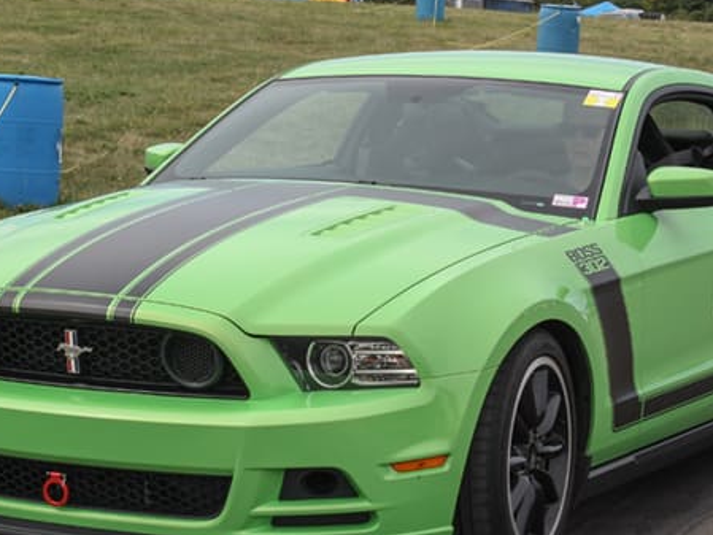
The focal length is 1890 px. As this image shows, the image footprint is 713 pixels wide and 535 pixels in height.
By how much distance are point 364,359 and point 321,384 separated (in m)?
0.13

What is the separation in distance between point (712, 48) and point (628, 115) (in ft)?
100.0

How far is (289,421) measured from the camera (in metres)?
4.65

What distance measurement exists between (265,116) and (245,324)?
2.13 meters

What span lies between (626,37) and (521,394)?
1303 inches

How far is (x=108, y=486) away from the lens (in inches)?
191

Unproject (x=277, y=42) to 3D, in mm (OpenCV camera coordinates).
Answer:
(-1365, -3876, 32471)

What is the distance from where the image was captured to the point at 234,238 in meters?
5.23

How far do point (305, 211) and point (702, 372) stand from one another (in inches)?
61.6

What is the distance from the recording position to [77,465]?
483 centimetres

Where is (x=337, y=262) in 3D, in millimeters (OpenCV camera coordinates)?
(-51, -13, 5035)

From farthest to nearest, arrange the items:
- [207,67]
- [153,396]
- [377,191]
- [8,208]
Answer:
[207,67] → [8,208] → [377,191] → [153,396]

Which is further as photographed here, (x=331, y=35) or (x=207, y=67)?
(x=331, y=35)

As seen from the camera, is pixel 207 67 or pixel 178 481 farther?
pixel 207 67

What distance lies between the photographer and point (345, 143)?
642cm

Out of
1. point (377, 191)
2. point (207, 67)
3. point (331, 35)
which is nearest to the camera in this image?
point (377, 191)

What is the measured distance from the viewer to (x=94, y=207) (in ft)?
19.1

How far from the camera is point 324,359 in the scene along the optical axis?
187 inches

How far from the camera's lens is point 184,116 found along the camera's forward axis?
2200 centimetres

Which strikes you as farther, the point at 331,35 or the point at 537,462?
the point at 331,35

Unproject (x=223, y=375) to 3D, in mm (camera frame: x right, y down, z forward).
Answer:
(-336, 272, 4762)

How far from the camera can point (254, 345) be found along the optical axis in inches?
186

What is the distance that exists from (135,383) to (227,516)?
415 millimetres
